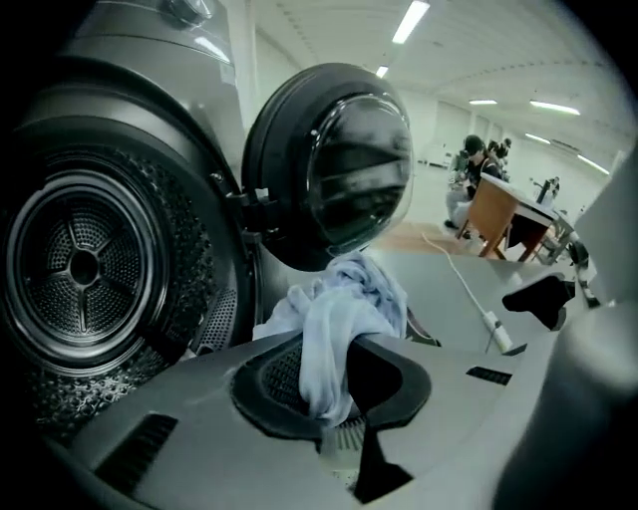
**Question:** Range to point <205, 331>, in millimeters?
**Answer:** Roughly 211mm.

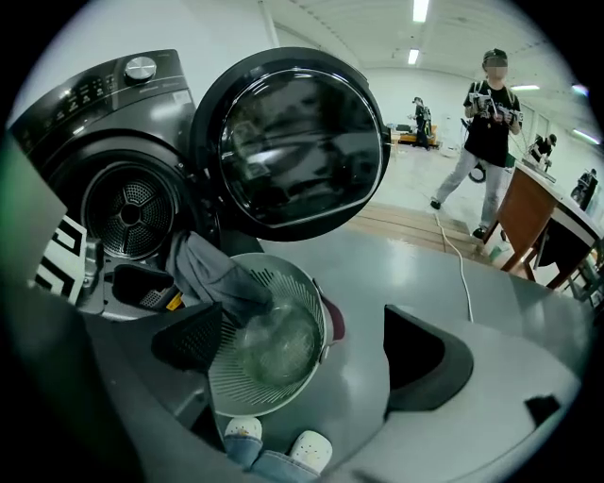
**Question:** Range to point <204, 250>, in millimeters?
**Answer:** Roughly 311mm.

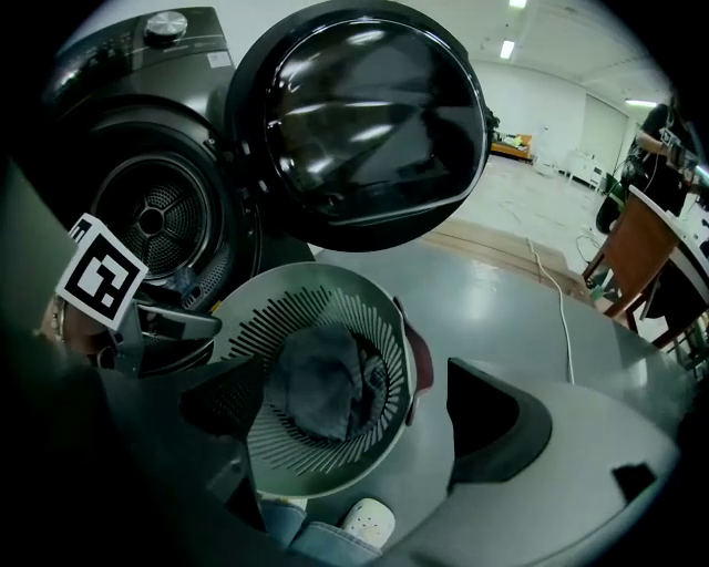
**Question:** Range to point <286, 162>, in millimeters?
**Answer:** Roughly 182mm.

